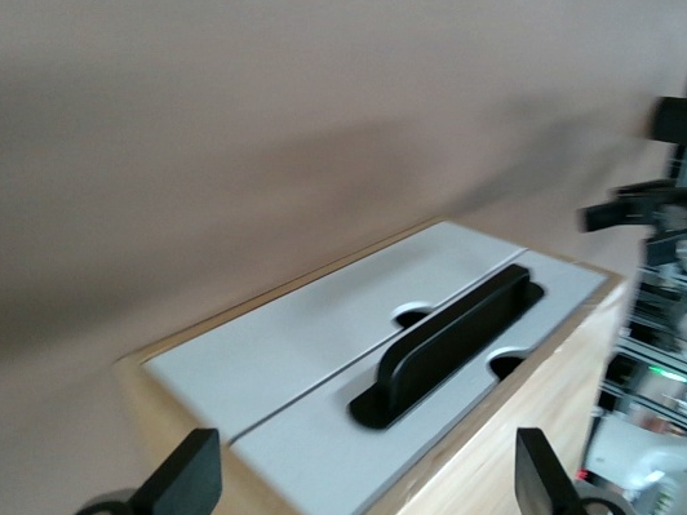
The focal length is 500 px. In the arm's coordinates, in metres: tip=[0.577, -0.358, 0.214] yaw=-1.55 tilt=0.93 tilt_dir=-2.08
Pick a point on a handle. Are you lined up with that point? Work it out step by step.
Handle: pixel (429, 354)
Where the gripper would land if lowered vertically: (93, 242)
Offset right in the image ≈ 0.107 m
Offset up in the image ≈ -0.065 m
Image right, in the arm's axes = (cos(yaw), sin(yaw)) = (cos(-1.55), sin(-1.55)) = (0.021, -1.000)
Image up, in the arm's axes = (-sin(yaw), cos(yaw)) = (1.000, 0.021)
Move = offset right * image right + offset up * image up = 0.107 * (0.021, -1.000) + (-0.065) * (1.000, 0.021) = (-0.063, -0.108) m
Goal = tip + move = (0.577, -0.358) + (-0.063, -0.108) = (0.514, -0.466) m
Distance to move = sqrt((-0.063)^2 + (-0.108)^2) = 0.125 m
Lined up (within 0.02 m)? 0.125 >= 0.02, so no
